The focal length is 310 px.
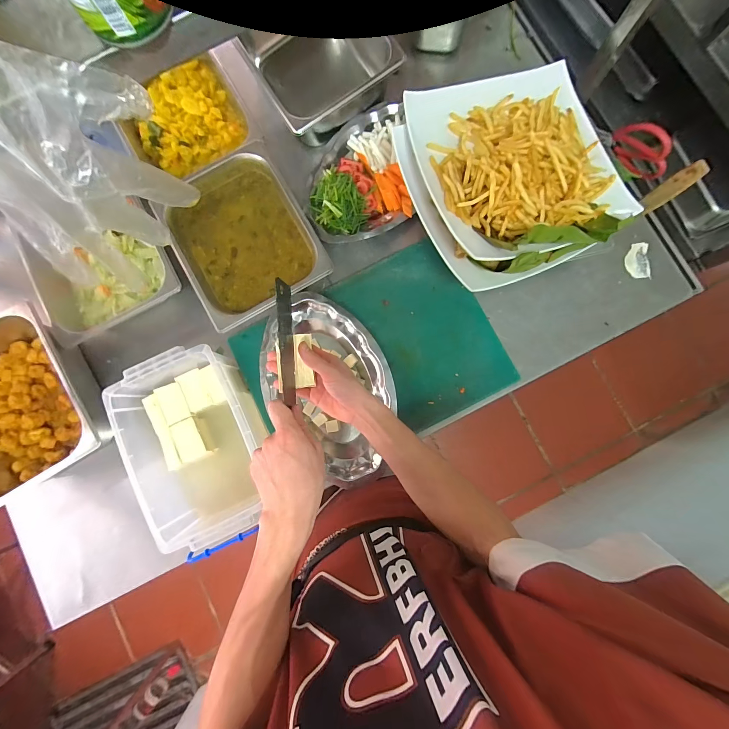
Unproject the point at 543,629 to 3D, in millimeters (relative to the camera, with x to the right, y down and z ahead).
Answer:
(138, 203, 238)

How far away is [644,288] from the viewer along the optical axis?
0.71 meters

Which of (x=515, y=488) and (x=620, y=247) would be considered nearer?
(x=620, y=247)

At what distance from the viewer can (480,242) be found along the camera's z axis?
1.808 feet

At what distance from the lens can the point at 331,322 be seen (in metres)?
0.66

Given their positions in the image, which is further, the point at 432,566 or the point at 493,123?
the point at 493,123

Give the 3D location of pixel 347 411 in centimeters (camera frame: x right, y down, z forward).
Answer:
(-2.6, 7.0, 46.3)

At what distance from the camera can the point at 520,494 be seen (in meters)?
1.63

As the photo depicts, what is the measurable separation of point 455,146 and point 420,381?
0.47 meters

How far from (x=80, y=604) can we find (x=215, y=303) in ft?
2.38

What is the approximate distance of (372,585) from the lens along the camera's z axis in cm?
34.6

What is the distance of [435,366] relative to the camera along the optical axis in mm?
659

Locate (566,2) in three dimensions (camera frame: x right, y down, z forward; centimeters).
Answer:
(71.4, -127.8, 109.3)

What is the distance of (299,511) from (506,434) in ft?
5.01

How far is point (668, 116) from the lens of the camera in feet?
3.40

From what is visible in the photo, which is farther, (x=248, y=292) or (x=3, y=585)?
(x=3, y=585)

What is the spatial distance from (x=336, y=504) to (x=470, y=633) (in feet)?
1.03

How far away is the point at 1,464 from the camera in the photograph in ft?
2.25

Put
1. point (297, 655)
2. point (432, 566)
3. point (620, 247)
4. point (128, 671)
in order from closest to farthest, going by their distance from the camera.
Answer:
point (297, 655) < point (432, 566) < point (620, 247) < point (128, 671)

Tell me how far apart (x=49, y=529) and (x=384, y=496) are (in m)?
0.77

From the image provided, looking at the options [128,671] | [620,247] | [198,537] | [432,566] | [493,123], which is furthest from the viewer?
[128,671]

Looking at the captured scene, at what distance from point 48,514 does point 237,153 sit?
90.1cm

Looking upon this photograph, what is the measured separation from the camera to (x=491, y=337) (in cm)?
66.4
